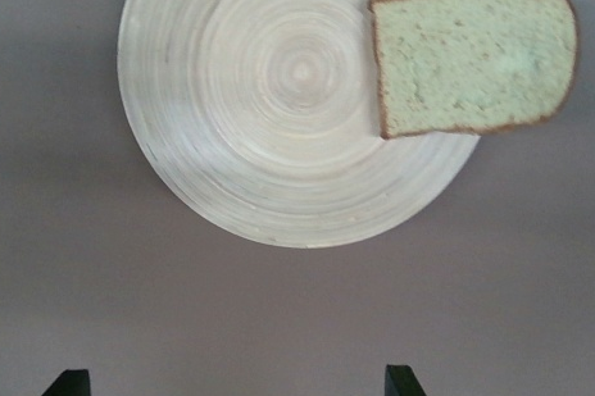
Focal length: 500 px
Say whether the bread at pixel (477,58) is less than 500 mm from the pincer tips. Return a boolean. True
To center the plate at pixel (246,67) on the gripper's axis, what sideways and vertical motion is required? Left by 1.2 cm, up by 14.3 cm.
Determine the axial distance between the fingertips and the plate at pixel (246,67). 27.8 cm.
